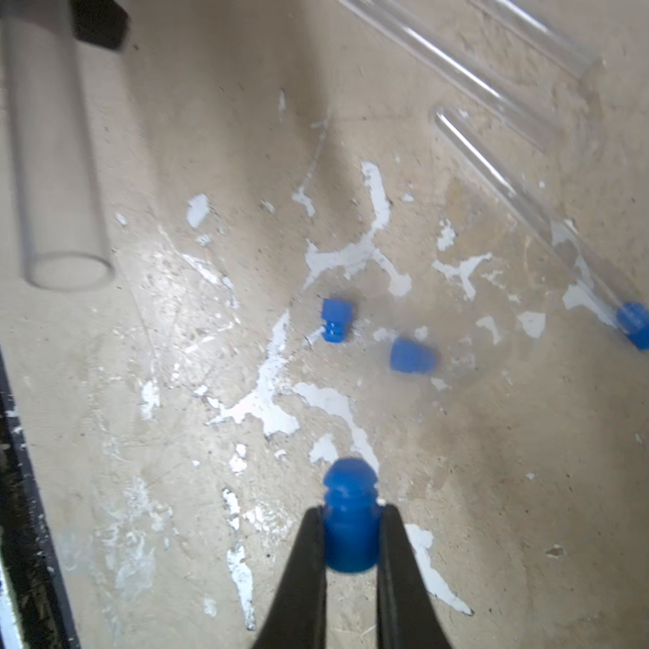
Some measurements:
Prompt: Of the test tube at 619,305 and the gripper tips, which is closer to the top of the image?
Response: The test tube at 619,305.

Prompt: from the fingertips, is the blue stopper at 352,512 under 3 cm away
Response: yes

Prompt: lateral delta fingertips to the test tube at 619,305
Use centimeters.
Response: 14.3 cm right.

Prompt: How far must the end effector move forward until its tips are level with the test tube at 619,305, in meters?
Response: Approximately 0.114 m.

